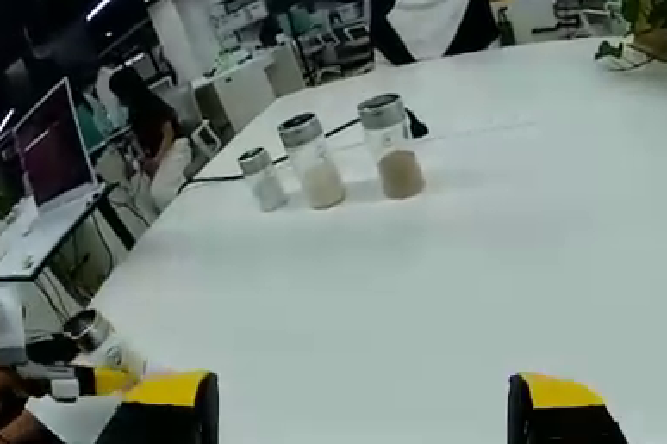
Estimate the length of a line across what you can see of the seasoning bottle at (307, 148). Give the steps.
True size ≈ 12.6 cm
Edges: (295, 118), (331, 205)
Size in pixels = sqrt((331 - 295)^2 + (205 - 118)^2) = 94 px
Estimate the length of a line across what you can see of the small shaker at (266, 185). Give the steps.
True size ≈ 9.5 cm
Edges: (249, 150), (277, 207)
Size in pixels = sqrt((277 - 249)^2 + (207 - 150)^2) = 64 px
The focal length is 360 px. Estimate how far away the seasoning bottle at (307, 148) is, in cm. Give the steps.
Distance from the camera = focal length * true size / size in pixels = 360 * 12.6 / 94 = 48.3 cm
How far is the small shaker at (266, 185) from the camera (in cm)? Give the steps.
Distance from the camera = focal length * true size / size in pixels = 360 * 9.5 / 64 = 53.4 cm
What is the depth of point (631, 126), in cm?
42.8
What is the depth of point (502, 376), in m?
0.23
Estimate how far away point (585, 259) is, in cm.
28.3
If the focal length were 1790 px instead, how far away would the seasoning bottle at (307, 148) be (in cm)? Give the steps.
Distance from the camera = focal length * true size / size in pixels = 1790 * 12.6 / 94 = 239.9 cm
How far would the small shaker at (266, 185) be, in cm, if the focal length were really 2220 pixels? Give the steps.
Distance from the camera = focal length * true size / size in pixels = 2220 * 9.5 / 64 = 329.5 cm
